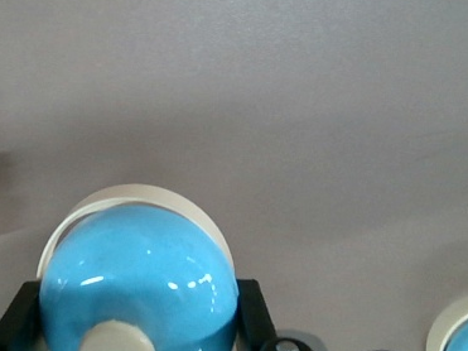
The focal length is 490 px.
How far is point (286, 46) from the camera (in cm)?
24.7
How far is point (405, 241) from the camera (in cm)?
25.8
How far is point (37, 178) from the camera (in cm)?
26.1
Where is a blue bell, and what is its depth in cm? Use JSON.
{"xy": [131, 299], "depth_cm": 12.2}
